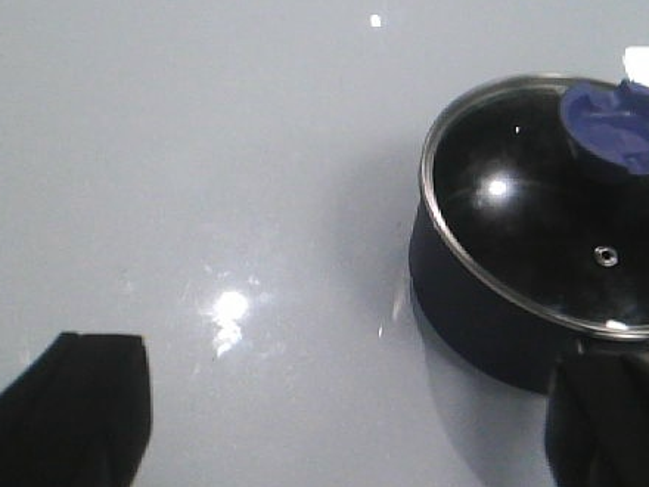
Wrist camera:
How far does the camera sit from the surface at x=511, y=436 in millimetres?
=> The camera is 377 mm from the surface at x=511, y=436.
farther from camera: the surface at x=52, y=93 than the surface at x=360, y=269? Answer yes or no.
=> Yes
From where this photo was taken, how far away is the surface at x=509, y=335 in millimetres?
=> About 350 mm.
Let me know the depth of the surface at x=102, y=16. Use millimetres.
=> Around 551 mm.
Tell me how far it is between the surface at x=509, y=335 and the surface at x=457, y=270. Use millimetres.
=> Best guess: 40 mm.
